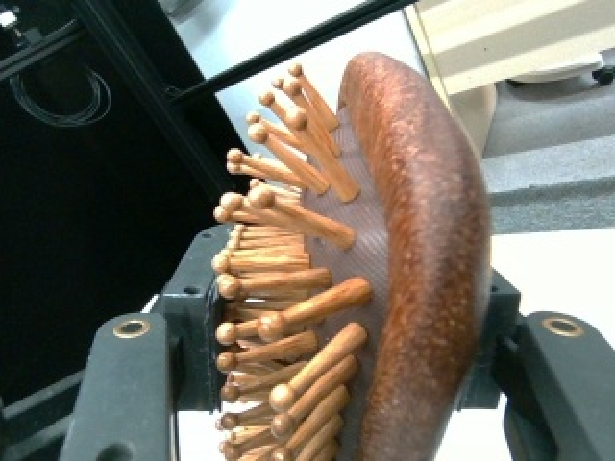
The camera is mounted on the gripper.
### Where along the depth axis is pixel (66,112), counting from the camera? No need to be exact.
Approx. 122 centimeters

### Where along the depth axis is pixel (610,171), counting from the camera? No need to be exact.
Approx. 117 centimeters

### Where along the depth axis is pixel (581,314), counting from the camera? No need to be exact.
Approx. 27 centimeters

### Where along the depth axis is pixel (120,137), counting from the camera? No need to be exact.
Approx. 133 centimeters

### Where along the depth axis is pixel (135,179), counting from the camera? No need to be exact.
Approx. 137 centimeters

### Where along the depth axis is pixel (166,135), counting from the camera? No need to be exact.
Approx. 137 centimeters

